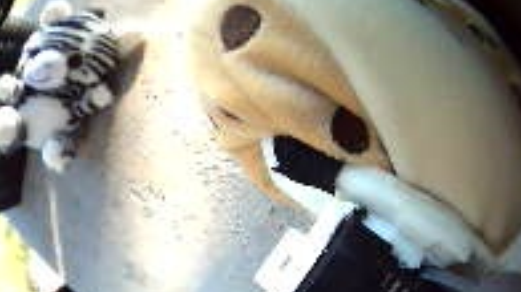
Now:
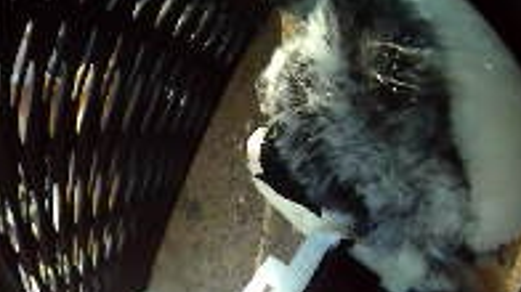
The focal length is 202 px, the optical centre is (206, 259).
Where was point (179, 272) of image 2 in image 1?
[29, 182]
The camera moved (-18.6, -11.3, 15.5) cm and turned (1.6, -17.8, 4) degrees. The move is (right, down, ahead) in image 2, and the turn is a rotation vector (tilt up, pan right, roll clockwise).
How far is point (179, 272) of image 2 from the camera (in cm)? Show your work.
In image 1: (29, 182)
Lens distortion: too large to triangulate
Depth by eye: about 17.9 cm
